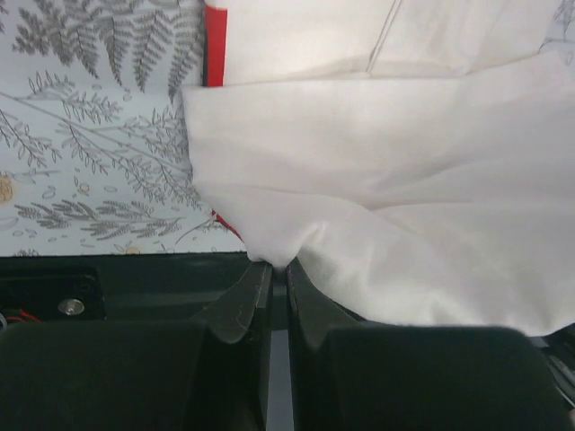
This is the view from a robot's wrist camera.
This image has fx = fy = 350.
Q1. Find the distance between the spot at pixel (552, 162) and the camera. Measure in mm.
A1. It's 236 millimetres away.

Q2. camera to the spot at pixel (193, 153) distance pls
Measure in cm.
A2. 22.5 centimetres, roughly.

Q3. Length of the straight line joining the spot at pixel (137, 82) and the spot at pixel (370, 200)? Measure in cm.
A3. They're about 16.3 centimetres apart.

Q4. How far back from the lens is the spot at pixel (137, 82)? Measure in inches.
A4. Looks like 8.2 inches.

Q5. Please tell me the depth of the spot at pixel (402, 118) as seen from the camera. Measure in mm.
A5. Close to 235 millimetres.

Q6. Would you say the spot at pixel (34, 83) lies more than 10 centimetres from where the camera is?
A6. yes

